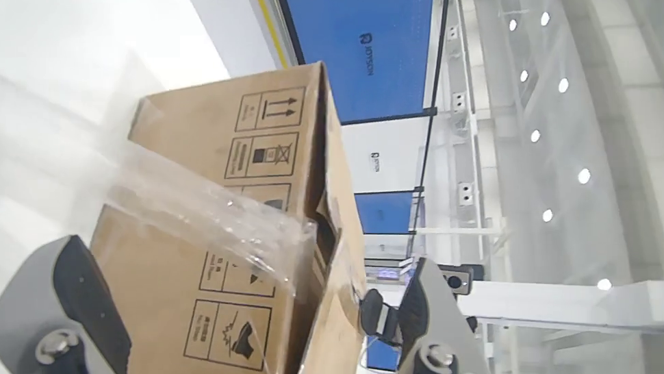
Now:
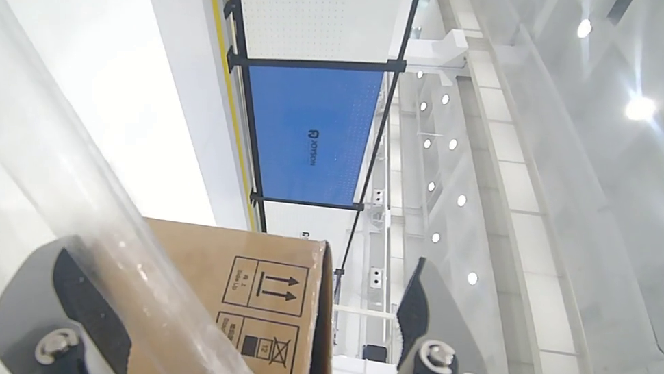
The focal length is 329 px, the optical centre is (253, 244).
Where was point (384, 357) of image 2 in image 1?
[481, 276]
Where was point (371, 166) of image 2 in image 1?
[440, 63]
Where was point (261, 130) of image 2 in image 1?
[309, 50]
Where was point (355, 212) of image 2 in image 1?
[427, 119]
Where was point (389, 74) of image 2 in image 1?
out of view
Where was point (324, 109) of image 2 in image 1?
[375, 6]
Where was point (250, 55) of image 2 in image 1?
out of view
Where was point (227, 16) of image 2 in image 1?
out of view
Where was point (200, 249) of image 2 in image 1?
[213, 100]
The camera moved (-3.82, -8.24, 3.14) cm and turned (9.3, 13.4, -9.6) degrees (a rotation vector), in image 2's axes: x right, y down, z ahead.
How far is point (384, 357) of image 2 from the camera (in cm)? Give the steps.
In image 1: (481, 276)
Lens distortion: small
Without the rotation = (481, 276) rotated by (-9.3, -13.4, 9.6) degrees = (376, 353)
Shift in x = 376 - 384 = -8 px, too small to triangulate
Estimated depth ~ 744.1 cm
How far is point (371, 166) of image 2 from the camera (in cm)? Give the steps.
In image 1: (440, 63)
Lens distortion: too large to triangulate
Estimated depth ~ 291.2 cm
